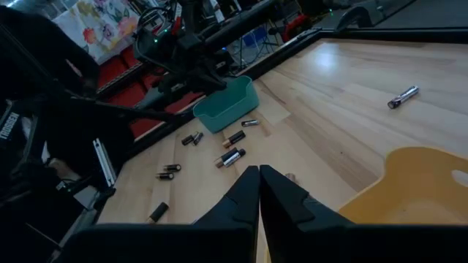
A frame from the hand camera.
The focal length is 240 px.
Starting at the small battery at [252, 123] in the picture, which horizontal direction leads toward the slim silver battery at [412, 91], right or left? right
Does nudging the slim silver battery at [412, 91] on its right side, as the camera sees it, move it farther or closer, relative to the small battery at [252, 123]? closer
